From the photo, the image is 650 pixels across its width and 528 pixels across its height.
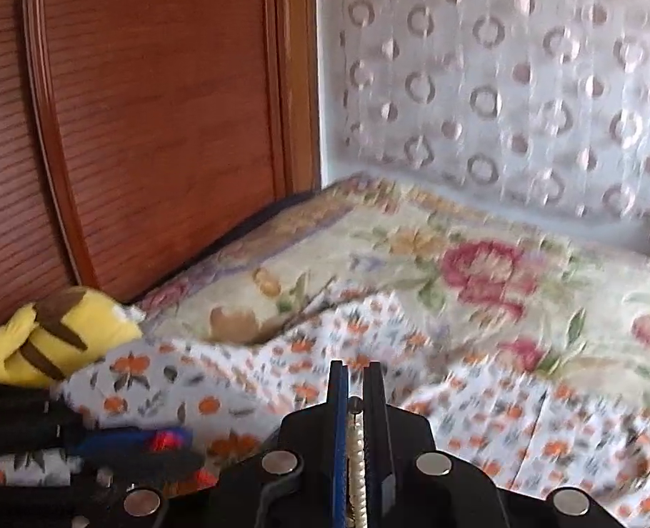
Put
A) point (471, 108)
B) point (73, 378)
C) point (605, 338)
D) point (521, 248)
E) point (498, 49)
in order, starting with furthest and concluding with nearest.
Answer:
point (471, 108) > point (498, 49) > point (521, 248) > point (605, 338) > point (73, 378)

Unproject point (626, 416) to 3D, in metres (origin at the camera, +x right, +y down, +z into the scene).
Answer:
(0.514, 0.265, 0.594)

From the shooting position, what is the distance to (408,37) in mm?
1845

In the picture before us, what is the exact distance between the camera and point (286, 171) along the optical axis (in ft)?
4.588

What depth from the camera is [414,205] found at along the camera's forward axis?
1323 millimetres

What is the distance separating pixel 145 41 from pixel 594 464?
3.915ft

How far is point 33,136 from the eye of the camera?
728 millimetres

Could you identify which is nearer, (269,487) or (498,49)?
(269,487)

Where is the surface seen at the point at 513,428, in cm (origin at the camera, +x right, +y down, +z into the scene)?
(29.8, 26.4, 62.3)

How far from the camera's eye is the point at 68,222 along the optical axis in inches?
32.18

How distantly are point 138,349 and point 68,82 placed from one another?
2.033 feet

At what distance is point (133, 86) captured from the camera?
86.4 cm

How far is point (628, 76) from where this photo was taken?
1353 mm

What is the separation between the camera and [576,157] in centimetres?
164.4

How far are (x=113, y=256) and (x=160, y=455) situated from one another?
2.921ft

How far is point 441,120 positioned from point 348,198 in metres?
0.904

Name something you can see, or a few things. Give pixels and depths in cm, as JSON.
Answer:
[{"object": "wooden wardrobe", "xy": [71, 72], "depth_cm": 72.4}]

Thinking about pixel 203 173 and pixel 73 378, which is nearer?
pixel 73 378
